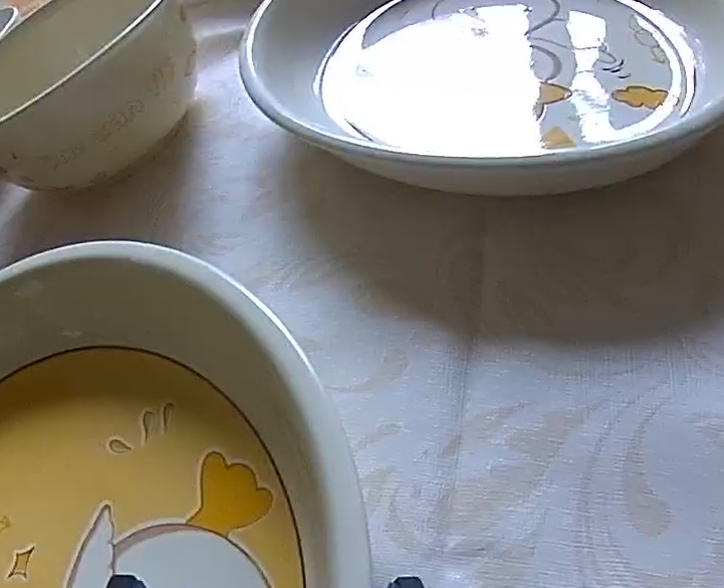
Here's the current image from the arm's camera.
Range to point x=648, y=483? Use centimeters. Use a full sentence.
In camera coordinates, point x=648, y=483 has a depth of 11.8 cm.
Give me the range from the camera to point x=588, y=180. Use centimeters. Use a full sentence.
The depth of point x=588, y=180 is 15.0 cm.
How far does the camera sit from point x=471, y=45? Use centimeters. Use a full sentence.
From where the picture was taken, point x=471, y=45 is about 21.4 cm away.
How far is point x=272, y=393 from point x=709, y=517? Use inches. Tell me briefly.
Straight-line distance, point x=272, y=393 to point x=709, y=517: 3.9 in.
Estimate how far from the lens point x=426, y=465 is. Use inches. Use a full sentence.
Seen from the camera, point x=426, y=465 lies at a depth of 5.2 in.
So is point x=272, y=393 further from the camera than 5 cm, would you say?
Yes
